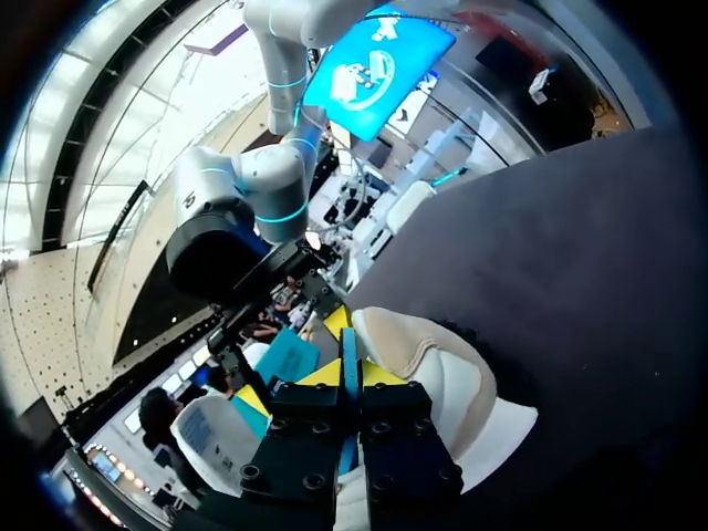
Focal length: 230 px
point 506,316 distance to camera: 17.1 centimeters
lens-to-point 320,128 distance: 53.3 centimeters
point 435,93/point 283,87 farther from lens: point 435,93
